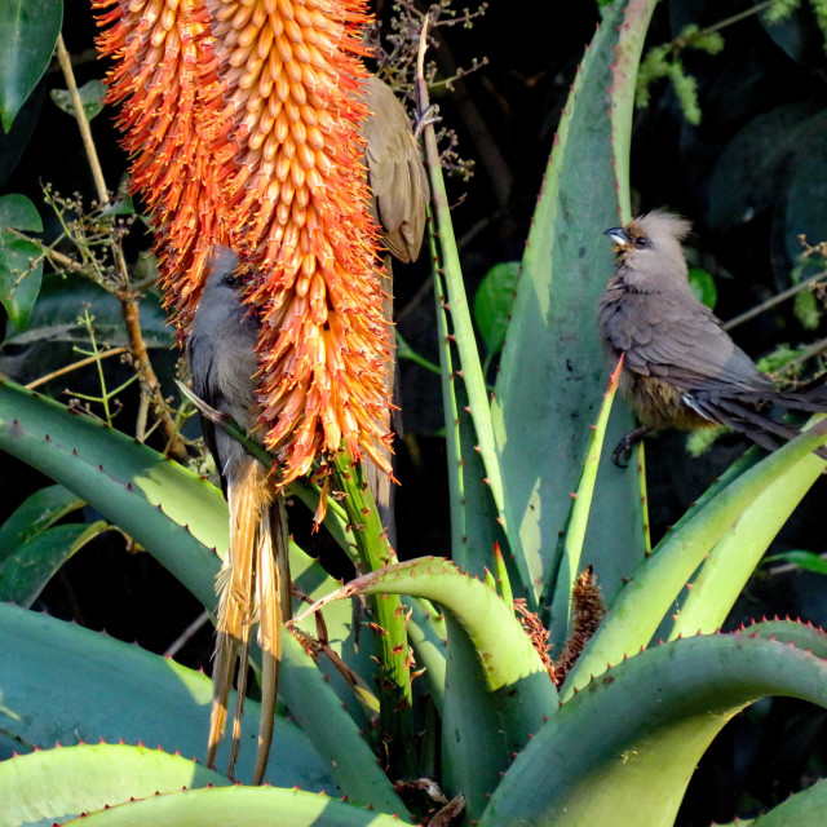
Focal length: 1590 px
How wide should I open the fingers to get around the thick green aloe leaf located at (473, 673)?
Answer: Somewhere near 5.9 centimetres.
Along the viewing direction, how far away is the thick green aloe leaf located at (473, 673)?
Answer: Roughly 96.1 centimetres from the viewpoint.
